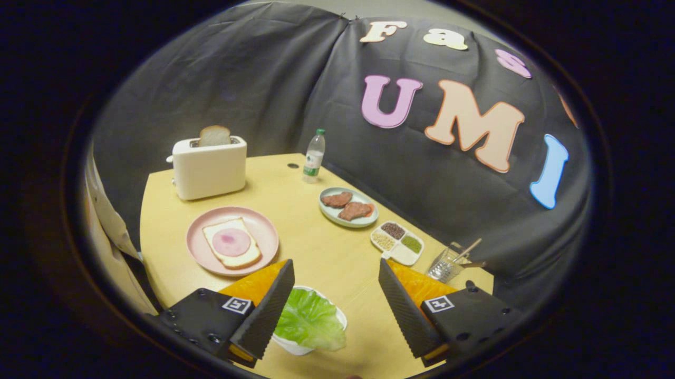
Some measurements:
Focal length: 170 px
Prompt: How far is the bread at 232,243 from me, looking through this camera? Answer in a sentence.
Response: The bread at 232,243 is at a depth of 285 millimeters.

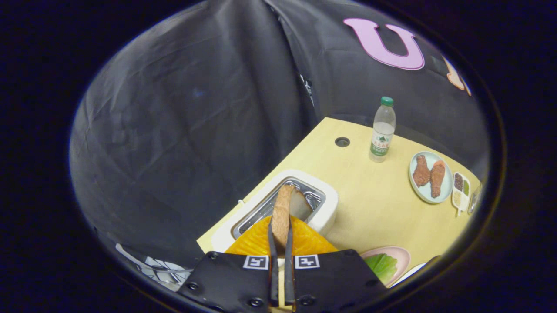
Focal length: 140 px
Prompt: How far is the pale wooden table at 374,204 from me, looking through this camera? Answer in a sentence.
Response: The pale wooden table at 374,204 is at a depth of 297 millimeters.

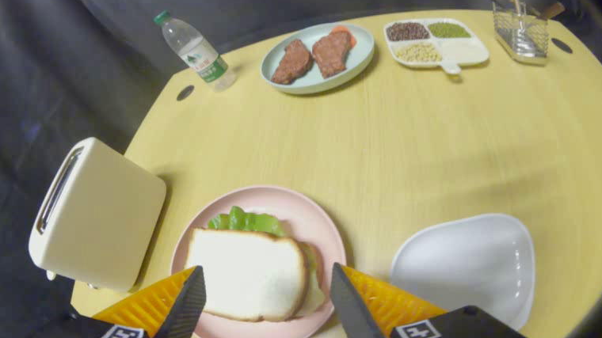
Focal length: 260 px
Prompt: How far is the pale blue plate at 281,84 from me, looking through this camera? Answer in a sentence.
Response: The pale blue plate at 281,84 is at a depth of 421 millimeters.

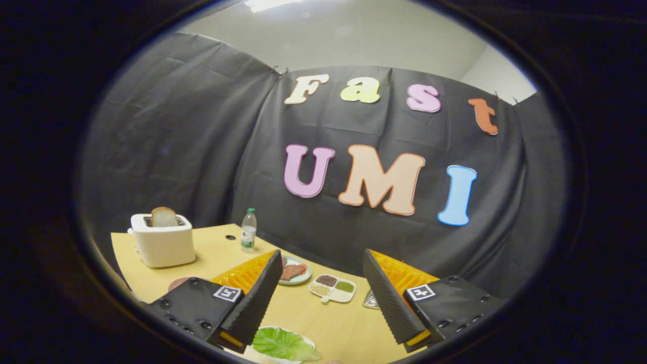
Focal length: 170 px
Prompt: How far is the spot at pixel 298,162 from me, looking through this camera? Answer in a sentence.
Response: The spot at pixel 298,162 is at a depth of 830 millimeters.

